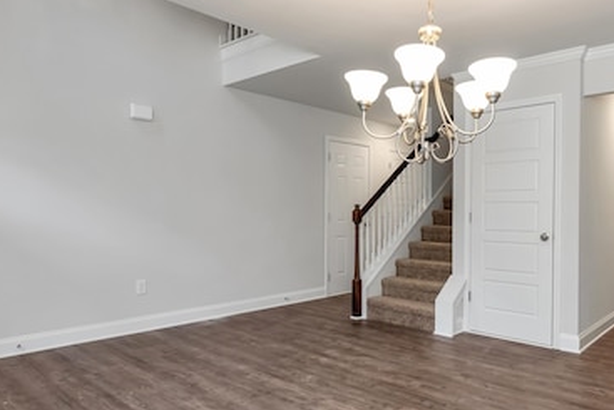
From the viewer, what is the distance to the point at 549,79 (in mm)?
3702

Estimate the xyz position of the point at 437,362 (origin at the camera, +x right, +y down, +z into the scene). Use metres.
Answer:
(0.98, 1.17, 3.42)

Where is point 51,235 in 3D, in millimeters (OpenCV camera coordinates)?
(-2040, 246, 4133)

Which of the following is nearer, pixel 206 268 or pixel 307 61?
pixel 307 61

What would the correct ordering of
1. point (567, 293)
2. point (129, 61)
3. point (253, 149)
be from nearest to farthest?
point (567, 293), point (129, 61), point (253, 149)

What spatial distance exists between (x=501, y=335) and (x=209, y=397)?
2495mm

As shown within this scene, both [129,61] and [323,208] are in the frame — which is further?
[323,208]

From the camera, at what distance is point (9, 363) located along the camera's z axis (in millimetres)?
3739

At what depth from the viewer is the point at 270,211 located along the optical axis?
5562mm

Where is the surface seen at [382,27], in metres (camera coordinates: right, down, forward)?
(0.55, -1.25, 3.33)

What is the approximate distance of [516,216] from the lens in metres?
3.88

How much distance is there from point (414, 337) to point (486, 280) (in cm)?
82

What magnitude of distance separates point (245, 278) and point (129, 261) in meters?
1.25

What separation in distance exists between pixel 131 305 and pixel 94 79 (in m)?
2.02

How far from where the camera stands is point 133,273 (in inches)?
180

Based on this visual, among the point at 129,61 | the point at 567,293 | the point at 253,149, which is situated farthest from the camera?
the point at 253,149

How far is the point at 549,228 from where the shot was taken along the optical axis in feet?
12.0

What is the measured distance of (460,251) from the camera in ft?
14.0

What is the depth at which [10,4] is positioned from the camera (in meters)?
3.97

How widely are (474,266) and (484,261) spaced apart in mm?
110

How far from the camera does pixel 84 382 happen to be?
3301 mm

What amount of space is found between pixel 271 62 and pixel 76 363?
2948 millimetres

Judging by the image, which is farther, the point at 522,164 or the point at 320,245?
the point at 320,245
